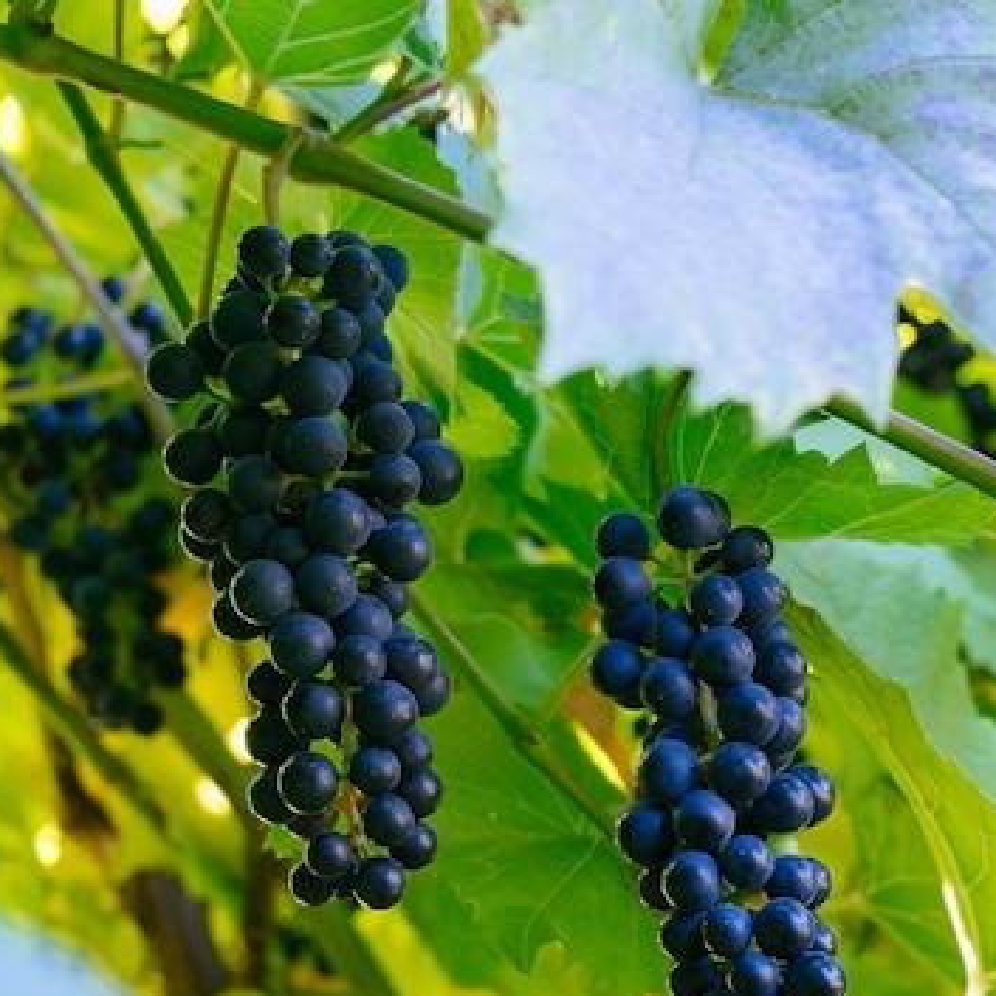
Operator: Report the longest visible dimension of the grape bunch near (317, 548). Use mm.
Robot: Approximately 158mm.
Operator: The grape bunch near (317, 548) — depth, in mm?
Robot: Approximately 732mm.
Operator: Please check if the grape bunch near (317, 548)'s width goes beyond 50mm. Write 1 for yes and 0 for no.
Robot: 1
